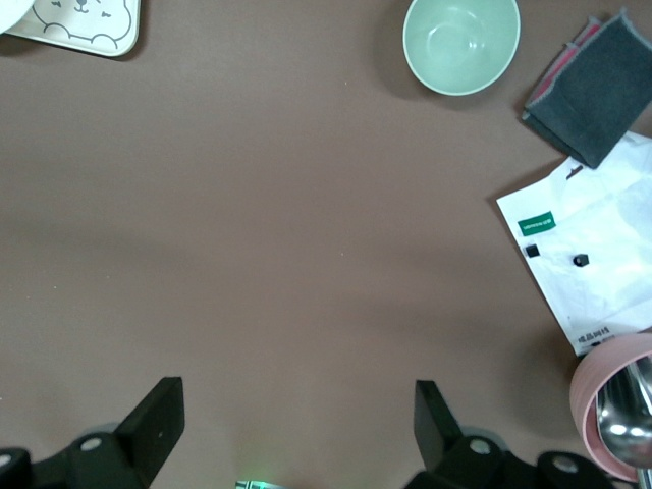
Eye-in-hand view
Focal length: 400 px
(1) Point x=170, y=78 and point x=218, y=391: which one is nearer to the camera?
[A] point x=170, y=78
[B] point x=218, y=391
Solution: A
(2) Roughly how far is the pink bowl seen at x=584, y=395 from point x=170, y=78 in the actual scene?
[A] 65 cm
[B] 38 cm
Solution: A
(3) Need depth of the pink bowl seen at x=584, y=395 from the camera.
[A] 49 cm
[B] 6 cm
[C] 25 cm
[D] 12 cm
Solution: A
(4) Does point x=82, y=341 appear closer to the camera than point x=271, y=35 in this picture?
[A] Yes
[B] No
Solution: B
